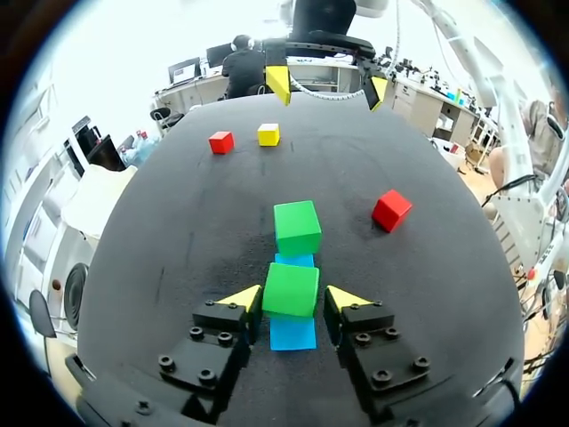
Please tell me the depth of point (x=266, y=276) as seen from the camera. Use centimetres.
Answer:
Maybe 16.7 centimetres.
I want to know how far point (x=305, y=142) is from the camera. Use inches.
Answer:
Looks like 12.3 inches.
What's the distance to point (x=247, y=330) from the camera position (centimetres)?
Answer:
7.4 centimetres, roughly.
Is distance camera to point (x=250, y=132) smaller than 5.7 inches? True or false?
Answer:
false
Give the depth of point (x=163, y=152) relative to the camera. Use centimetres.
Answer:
It's roughly 33.3 centimetres from the lens.
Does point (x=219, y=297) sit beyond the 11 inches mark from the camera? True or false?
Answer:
false
